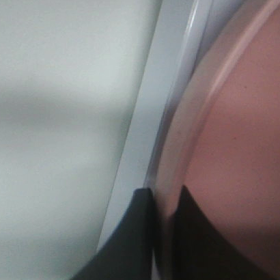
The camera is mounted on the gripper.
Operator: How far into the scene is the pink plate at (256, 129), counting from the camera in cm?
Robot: 12.2 cm
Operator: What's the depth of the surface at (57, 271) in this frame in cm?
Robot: 19.7 cm
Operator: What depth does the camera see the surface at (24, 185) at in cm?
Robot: 17.6 cm
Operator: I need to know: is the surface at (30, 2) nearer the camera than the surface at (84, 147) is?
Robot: Yes
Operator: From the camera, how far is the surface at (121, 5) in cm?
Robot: 17.0 cm
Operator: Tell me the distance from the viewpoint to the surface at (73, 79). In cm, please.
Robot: 17.1 cm
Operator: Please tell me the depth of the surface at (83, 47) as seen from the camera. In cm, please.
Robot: 16.9 cm
